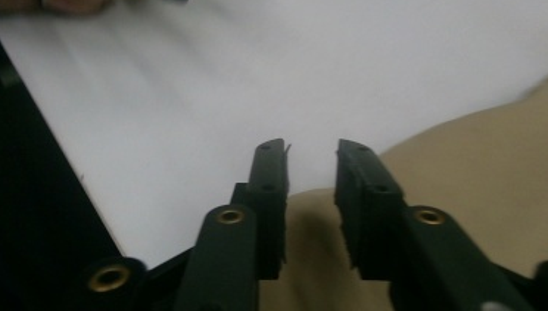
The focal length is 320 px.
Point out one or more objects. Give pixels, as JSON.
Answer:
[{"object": "tan cloth", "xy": [489, 173]}]

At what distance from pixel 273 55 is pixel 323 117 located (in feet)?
0.224

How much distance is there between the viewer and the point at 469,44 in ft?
0.806

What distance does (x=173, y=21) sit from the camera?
25.4 cm

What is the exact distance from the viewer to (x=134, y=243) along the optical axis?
144mm

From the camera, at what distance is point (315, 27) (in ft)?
0.835

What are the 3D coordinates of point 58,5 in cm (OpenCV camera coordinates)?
(-15.3, -10.7, 23.3)

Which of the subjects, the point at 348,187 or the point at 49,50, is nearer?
the point at 348,187

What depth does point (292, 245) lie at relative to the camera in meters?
0.118

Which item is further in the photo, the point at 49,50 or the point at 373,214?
the point at 49,50

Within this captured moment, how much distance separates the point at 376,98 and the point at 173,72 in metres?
0.135

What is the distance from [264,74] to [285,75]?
1.4 centimetres

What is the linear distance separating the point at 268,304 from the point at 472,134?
15.5cm

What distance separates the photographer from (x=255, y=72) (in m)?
0.218

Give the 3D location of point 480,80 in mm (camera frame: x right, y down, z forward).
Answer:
(146, -53, 219)

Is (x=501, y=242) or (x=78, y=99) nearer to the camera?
(x=501, y=242)

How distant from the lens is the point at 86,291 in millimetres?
58

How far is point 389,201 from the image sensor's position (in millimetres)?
75
